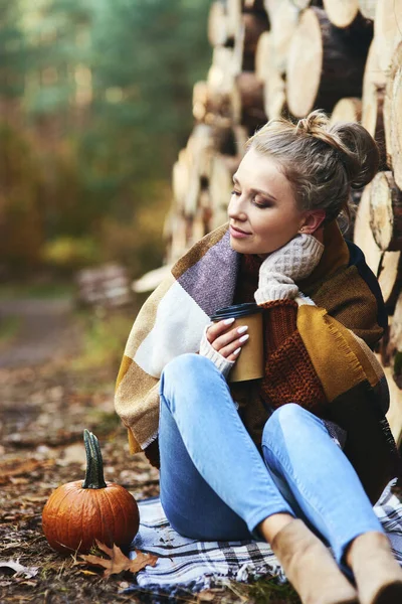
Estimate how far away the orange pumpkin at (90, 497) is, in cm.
207.4
